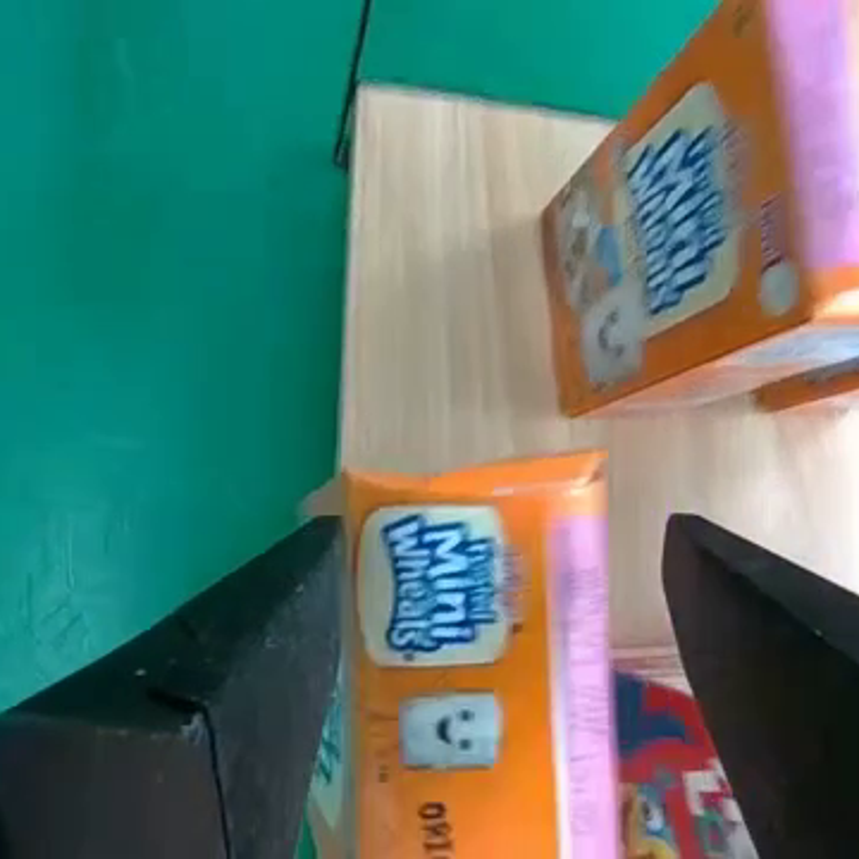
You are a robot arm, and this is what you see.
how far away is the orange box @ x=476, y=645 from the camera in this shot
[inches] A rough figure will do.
4 in.
